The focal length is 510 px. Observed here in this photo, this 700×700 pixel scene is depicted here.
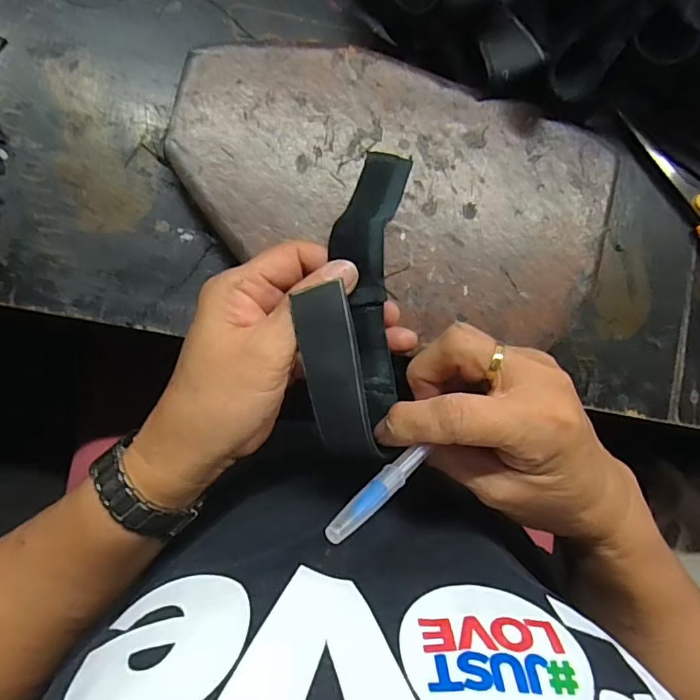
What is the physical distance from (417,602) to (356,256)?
0.155m

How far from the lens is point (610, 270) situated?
0.354 meters

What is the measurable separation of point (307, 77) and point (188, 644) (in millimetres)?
290

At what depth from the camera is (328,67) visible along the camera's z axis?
0.301m

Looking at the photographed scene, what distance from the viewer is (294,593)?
0.198 meters

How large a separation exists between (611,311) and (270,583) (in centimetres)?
28.5

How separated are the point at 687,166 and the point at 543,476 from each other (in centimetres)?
28.8

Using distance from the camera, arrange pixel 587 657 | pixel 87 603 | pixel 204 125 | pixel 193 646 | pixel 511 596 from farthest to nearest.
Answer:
1. pixel 204 125
2. pixel 87 603
3. pixel 511 596
4. pixel 587 657
5. pixel 193 646

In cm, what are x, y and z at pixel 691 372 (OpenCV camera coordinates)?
(24.0, 1.6, 35.8)

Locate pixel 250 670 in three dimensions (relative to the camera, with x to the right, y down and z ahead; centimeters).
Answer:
(-3.3, 10.5, 16.7)

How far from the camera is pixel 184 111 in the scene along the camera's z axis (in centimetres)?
28.3

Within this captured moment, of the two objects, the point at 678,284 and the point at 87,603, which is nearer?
the point at 87,603

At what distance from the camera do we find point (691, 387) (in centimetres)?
35.8

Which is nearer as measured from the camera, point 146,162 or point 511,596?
point 511,596

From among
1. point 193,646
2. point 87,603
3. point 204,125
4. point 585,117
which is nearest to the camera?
point 193,646

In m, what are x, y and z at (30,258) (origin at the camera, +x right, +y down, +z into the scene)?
(-0.179, -0.051, 0.285)

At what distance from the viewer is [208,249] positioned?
304 mm

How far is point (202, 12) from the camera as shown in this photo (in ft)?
1.022

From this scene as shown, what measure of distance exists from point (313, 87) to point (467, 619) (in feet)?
0.943

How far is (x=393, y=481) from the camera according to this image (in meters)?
0.202

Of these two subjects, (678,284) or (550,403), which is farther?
(678,284)

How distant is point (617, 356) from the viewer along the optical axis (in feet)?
1.147

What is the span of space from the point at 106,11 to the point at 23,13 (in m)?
0.044
